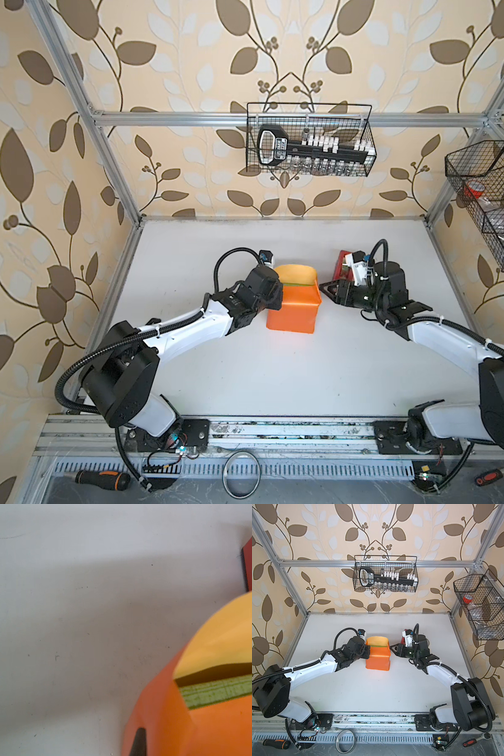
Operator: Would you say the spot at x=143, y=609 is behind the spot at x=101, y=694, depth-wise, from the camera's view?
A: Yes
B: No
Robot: A
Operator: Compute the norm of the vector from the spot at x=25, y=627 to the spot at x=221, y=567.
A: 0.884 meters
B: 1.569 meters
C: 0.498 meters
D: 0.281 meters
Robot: D
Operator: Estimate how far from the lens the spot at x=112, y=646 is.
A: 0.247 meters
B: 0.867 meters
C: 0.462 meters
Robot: A
